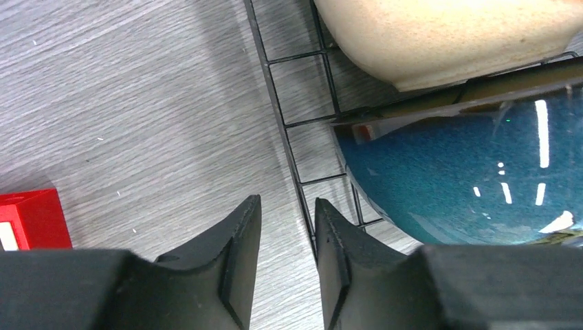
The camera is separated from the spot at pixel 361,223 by 20.6 cm.
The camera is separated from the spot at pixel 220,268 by 6.6 cm.
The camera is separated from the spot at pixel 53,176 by 18.5 cm.
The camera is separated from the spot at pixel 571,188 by 7.3 cm.
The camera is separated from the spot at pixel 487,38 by 8.3 cm.
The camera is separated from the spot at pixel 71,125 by 17.9 cm.
